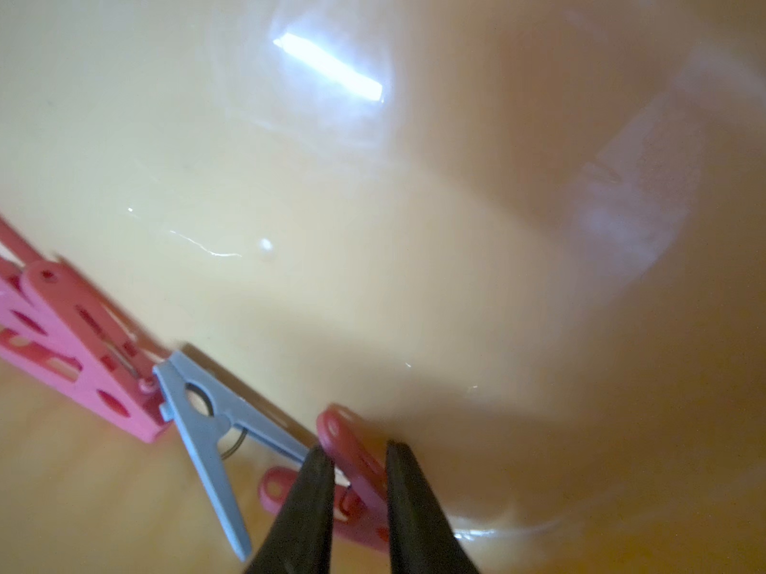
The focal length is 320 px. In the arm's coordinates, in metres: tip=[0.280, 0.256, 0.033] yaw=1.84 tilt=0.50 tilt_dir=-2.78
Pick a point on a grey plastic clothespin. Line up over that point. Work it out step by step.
Grey plastic clothespin: at (202, 421)
Where the gripper would land: (361, 464)
Gap right in the picture ≈ -0.049 m
Gap up in the picture ≈ 0.011 m
Picture right, in the arm's axes = (cos(yaw), sin(yaw)) = (cos(1.84), sin(1.84)) = (-0.266, 0.964)
Picture up, in the arm's axes = (-sin(yaw), cos(yaw)) = (-0.964, -0.266)
Move = gap right × picture right + gap up × picture up = -0.049 × (-0.266, 0.964) + 0.011 × (-0.964, -0.266) = (0.002, -0.050) m
New position = tip + move = (0.280, 0.256) + (0.002, -0.050) = (0.282, 0.206) m
Distance to move = √(0.002² + (-0.050)²) = 0.050 m
Lined up before the move (within 0.02 m)? 0.050 ≥ 0.02, so no
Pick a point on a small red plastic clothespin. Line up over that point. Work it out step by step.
Small red plastic clothespin: at (342, 421)
Where the gripper would land: (361, 464)
Gap right in the picture ≈ -0.006 m
Gap up in the picture ≈ 0.012 m
Picture right, in the arm's axes = (cos(yaw), sin(yaw)) = (cos(1.84), sin(1.84)) = (-0.266, 0.964)
Picture up, in the arm's axes = (-sin(yaw), cos(yaw)) = (-0.964, -0.266)
Move = gap right × picture right + gap up × picture up = -0.006 × (-0.266, 0.964) + 0.012 × (-0.964, -0.266) = (-0.010, -0.009) m
New position = tip + move = (0.280, 0.256) + (-0.010, -0.009) = (0.270, 0.247) m
Distance to move = √((-0.010)² + (-0.009)²) = 0.013 m
Lined up before the move (within 0.02 m)? 0.013 < 0.02, so yes
